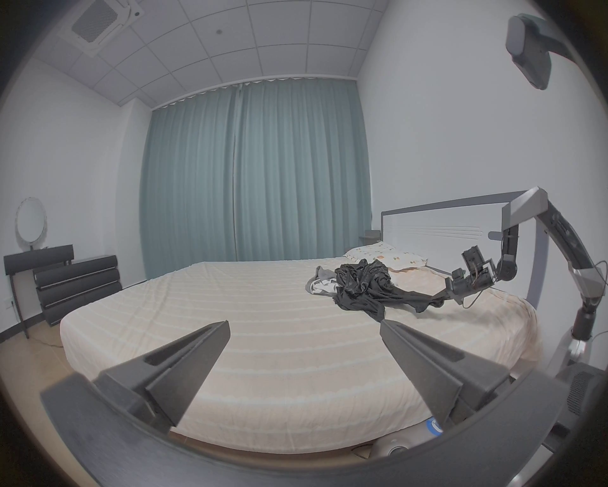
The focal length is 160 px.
Please tell me the depth of the spot at 360,251 as seen from the camera.
1.41 meters
farther from camera: the spot at 169,259 than the spot at 364,359?
Yep
Could you tell me how far apart the spot at 156,243 and the spot at 283,194 really are?
1.99 meters
Kindly provide the distance between the spot at 290,204 and the spot at 169,259.
1.87 meters
Is distance camera to the spot at 156,243 smaller than 1.2 meters?
Nope
